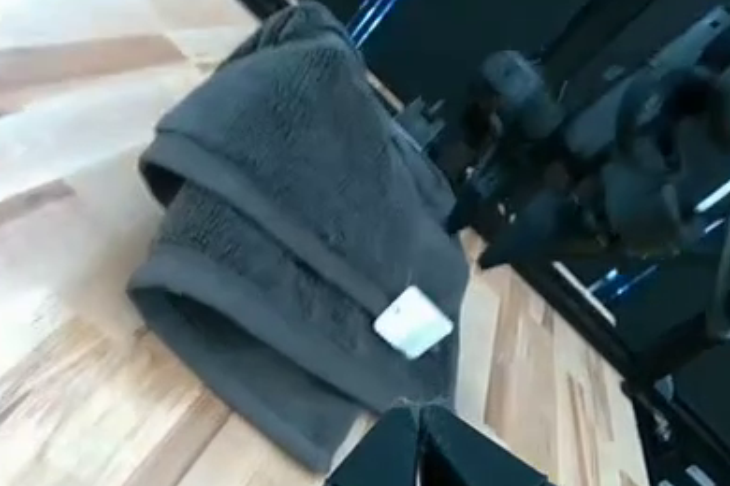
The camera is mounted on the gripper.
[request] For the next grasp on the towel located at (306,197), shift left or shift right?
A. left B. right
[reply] A. left
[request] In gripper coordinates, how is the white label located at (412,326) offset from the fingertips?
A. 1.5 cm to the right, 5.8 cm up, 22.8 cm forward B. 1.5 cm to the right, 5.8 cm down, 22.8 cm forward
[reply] B. 1.5 cm to the right, 5.8 cm down, 22.8 cm forward
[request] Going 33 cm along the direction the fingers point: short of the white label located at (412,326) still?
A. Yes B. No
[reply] B. No
